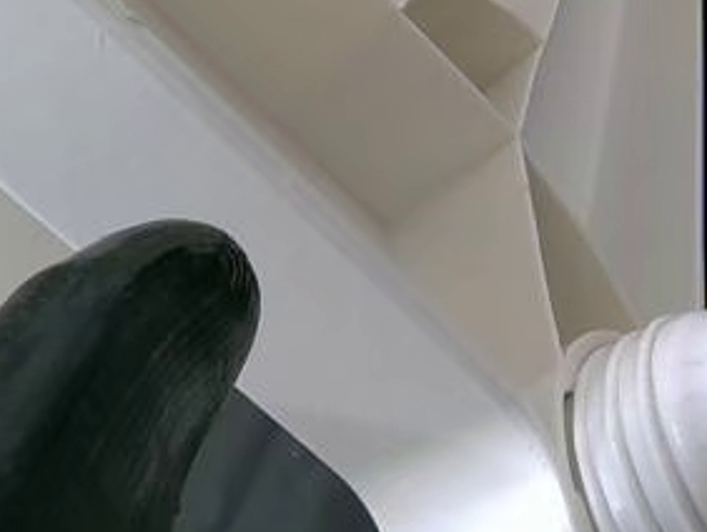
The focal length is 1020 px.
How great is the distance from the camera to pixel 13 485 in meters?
0.065

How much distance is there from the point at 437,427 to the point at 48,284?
0.286ft

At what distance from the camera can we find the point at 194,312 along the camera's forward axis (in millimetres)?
89

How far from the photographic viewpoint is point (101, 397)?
0.237ft

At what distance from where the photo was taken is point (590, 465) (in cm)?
13.8

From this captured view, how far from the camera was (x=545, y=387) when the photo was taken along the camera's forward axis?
0.150 meters

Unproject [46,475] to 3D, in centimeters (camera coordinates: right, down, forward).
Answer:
(-1.9, 1.3, 6.6)

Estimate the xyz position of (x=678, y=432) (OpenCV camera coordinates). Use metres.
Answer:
(0.042, 0.021, 0.130)

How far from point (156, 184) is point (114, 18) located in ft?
0.079

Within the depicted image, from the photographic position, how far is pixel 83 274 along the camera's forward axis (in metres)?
0.082

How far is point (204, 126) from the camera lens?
0.142 metres

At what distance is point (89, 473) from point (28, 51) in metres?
0.089

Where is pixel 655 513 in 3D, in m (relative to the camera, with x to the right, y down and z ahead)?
(0.038, 0.031, 0.130)

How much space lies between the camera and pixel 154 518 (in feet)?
0.273

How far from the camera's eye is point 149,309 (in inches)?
3.20
